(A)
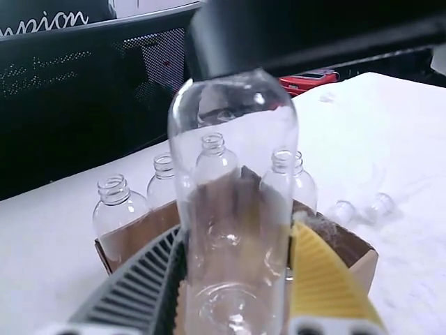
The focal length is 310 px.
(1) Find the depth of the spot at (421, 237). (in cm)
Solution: 28.7
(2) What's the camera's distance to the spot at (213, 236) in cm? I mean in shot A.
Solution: 12.0
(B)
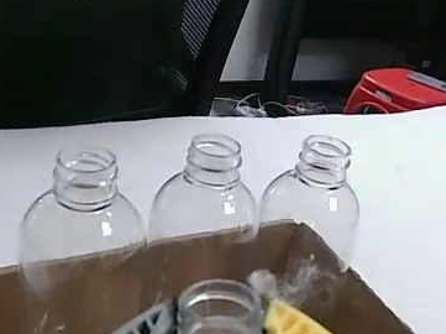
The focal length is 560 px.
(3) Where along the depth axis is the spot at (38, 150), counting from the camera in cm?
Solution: 42.2
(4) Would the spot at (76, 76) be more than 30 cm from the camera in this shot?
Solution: Yes.
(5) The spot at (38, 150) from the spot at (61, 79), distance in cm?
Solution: 17.1
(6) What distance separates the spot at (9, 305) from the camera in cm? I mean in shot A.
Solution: 27.4
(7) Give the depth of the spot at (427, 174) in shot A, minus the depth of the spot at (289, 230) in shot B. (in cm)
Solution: 13.3
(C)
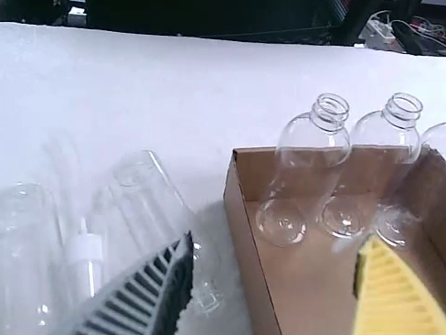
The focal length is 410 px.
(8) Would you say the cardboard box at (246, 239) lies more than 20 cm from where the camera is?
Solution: Yes.
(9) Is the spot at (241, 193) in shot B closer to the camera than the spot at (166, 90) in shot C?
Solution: Yes.
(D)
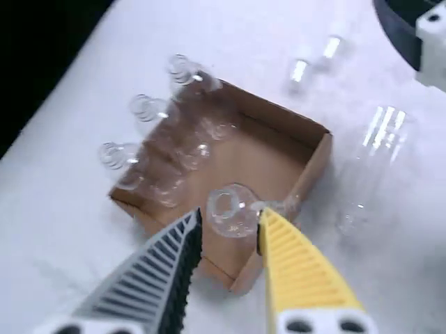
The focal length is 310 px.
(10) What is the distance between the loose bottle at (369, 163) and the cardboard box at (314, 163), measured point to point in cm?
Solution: 7.2
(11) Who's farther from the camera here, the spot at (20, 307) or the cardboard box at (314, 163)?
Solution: spot at (20, 307)
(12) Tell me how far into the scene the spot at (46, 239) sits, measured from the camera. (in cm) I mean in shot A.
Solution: 34.3
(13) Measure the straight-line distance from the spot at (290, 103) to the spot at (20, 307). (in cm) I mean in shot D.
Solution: 38.0
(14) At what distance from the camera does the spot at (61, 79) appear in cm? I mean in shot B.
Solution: 57.3
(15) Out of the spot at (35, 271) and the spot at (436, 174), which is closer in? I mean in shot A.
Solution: spot at (35, 271)
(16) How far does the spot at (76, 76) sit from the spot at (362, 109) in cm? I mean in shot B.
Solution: 129.3
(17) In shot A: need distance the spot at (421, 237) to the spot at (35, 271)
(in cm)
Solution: 36.5
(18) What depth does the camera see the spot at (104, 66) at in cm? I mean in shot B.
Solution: 58.9
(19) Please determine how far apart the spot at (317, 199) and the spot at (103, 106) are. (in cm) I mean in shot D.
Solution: 29.9
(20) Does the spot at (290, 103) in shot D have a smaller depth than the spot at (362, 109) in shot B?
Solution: Yes.
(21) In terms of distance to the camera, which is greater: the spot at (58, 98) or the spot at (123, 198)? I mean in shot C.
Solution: spot at (58, 98)
